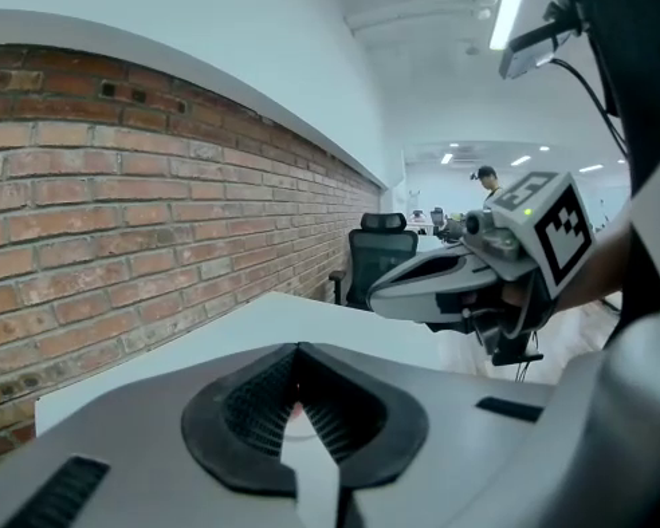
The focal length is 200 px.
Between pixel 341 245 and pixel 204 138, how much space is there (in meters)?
1.22

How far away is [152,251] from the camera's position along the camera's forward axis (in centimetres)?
36.3

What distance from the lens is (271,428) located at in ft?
0.27

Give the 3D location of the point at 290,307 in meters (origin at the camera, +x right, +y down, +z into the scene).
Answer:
(-0.133, 0.151, 0.677)

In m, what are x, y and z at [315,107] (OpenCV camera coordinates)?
(-0.042, -0.690, 0.752)

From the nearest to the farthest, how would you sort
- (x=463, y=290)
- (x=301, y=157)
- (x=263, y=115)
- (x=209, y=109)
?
(x=463, y=290), (x=209, y=109), (x=263, y=115), (x=301, y=157)

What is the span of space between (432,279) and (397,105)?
366.0cm

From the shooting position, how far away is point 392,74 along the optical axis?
2.31 m

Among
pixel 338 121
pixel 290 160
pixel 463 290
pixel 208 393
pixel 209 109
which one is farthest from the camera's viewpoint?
pixel 338 121

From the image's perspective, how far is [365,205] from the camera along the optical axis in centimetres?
219.1

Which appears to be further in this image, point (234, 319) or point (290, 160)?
point (290, 160)

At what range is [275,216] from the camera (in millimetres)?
786

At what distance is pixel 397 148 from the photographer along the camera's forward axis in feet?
9.73

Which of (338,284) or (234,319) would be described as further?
(338,284)

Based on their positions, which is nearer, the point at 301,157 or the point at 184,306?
the point at 184,306

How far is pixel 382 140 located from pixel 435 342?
8.575 ft

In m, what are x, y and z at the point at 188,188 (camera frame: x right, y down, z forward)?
(-0.366, -0.199, 0.429)

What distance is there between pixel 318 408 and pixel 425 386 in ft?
0.17

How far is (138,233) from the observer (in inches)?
12.91

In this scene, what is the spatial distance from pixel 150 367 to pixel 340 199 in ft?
4.69

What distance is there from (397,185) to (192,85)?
3.46 m

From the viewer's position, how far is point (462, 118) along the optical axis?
2.39 meters

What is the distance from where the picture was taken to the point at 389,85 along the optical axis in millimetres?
2497
